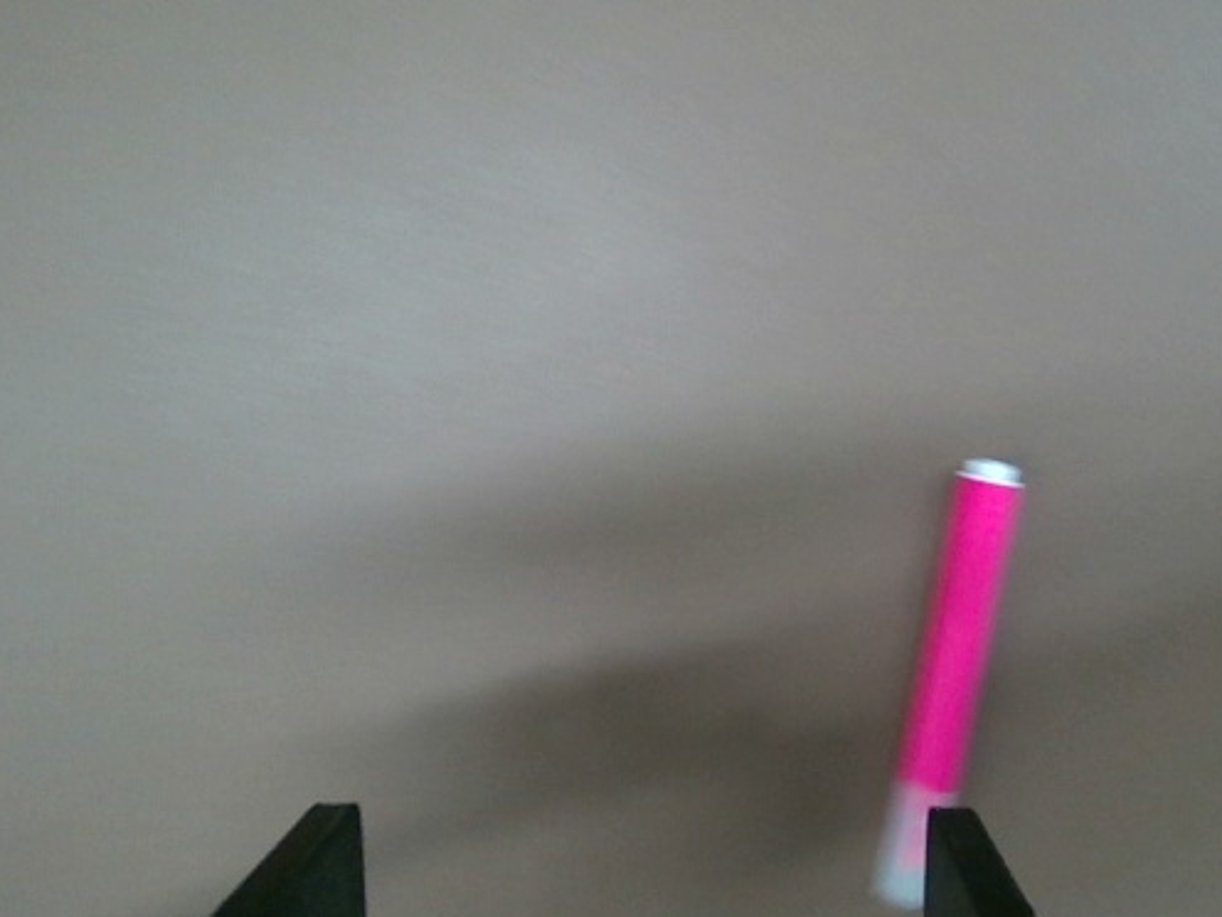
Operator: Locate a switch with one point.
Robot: This image doesn't seem to have a switch in it.
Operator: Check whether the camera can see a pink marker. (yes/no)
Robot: Yes
